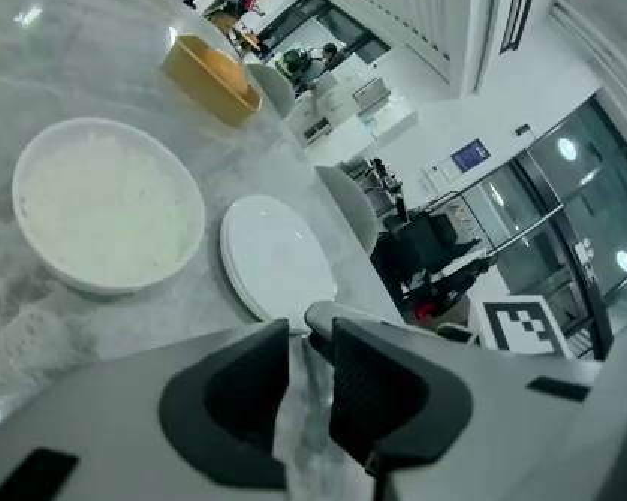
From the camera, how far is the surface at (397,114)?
The z-distance from the camera to the surface at (397,114) is 2.4 metres.
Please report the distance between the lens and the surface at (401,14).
The estimated depth of the surface at (401,14) from the camera is 2.1 metres.
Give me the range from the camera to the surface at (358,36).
The camera is separated from the surface at (358,36) by 2.9 metres.
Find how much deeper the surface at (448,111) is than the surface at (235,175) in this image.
The surface at (448,111) is farther from the camera than the surface at (235,175) by 2.1 metres.
